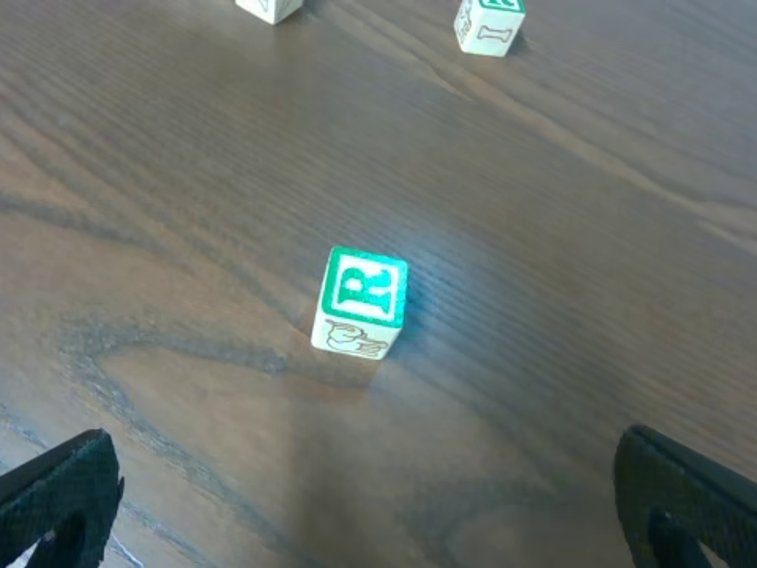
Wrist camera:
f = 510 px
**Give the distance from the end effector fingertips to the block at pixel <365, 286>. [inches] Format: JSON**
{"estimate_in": 3.8}

